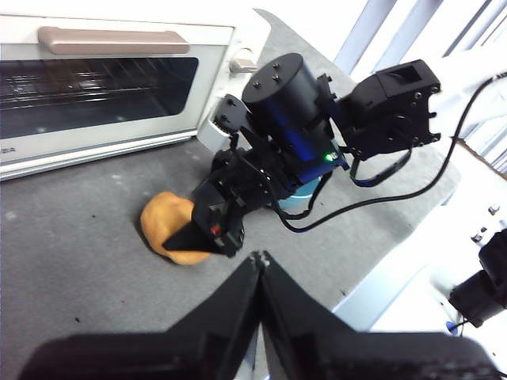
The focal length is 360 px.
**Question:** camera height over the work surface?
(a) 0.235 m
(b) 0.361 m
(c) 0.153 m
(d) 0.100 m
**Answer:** (b)

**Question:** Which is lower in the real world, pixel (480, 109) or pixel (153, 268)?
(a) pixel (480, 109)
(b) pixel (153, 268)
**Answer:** (b)

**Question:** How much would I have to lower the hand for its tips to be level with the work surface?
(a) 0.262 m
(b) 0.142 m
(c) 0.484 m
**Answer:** (a)

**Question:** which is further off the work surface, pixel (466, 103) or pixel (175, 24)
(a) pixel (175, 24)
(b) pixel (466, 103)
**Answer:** (b)

